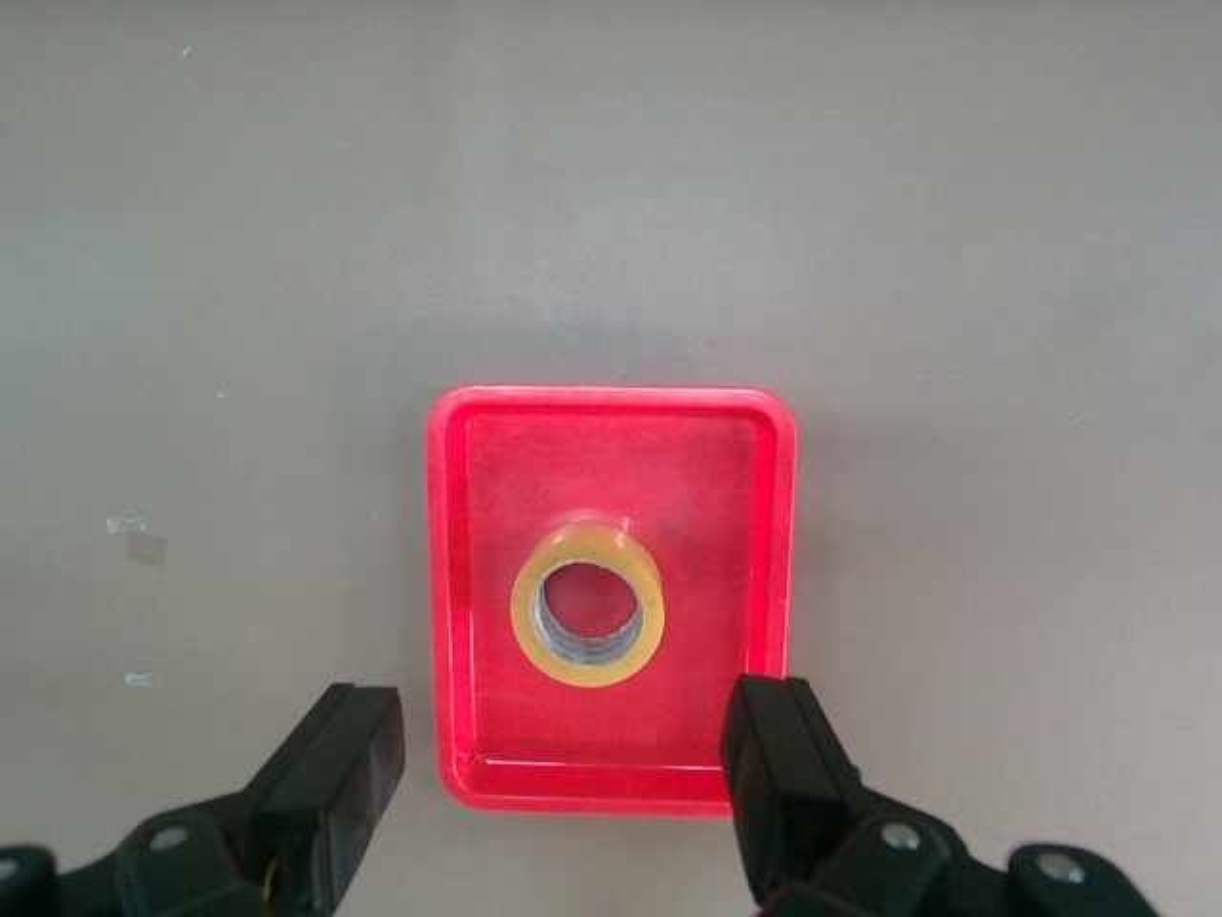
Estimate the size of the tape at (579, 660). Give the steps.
True size: about 11.9 cm
Opposite edges: (587, 522), (587, 686)
Apparent size = 686 - 522 = 164 px
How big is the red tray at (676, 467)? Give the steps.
True size: about 32.9 cm
Opposite edges: (607, 811), (612, 389)
Apparent size = sqrt((612 - 607)^2 + (811 - 389)^2) = 422 px
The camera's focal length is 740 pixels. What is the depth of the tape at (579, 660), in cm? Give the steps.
Depth = focal length * true size / apparent size = 740 * 11.9 / 164 = 53.7 cm
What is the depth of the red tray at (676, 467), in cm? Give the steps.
Depth = focal length * true size / apparent size = 740 * 32.9 / 422 = 57.7 cm
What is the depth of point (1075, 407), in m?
0.541
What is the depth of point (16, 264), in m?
0.557
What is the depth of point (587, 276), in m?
0.541
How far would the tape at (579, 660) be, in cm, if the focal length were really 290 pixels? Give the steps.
Depth = focal length * true size / apparent size = 290 * 11.9 / 164 = 21.0 cm
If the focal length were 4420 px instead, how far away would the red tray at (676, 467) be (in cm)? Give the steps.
Depth = focal length * true size / apparent size = 4420 * 32.9 / 422 = 344.6 cm
